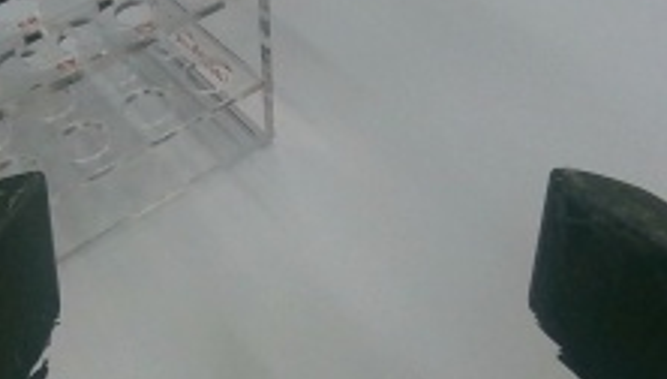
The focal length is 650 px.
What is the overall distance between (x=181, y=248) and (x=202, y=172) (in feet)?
0.10

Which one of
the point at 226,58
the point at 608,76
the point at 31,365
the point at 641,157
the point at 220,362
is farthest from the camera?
the point at 608,76

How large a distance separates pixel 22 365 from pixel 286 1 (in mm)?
245

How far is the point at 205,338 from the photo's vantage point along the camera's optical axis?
0.631 ft

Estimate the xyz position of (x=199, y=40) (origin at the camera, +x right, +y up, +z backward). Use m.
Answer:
(-0.042, 0.046, -0.202)

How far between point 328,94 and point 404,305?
0.10 metres

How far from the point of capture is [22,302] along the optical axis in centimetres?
8.4

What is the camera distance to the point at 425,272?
0.21m

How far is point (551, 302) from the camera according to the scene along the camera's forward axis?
9.9 cm

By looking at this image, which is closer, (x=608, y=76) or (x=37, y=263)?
(x=37, y=263)

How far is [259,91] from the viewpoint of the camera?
24.4 cm

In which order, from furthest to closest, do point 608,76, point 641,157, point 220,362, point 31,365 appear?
1. point 608,76
2. point 641,157
3. point 220,362
4. point 31,365

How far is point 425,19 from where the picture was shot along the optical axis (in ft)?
0.97

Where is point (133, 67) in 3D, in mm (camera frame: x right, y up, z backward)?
(-61, 37, -194)

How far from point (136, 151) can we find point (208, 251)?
0.132 ft

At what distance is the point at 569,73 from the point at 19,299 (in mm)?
241

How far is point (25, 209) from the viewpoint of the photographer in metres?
0.09

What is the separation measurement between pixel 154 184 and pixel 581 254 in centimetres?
16.1

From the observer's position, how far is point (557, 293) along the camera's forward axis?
0.10 metres

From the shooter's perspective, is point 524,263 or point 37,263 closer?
point 37,263

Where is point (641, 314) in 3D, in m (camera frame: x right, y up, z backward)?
(0.037, -0.015, -0.085)

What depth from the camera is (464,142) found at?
0.25 meters

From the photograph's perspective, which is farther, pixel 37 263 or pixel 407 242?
pixel 407 242
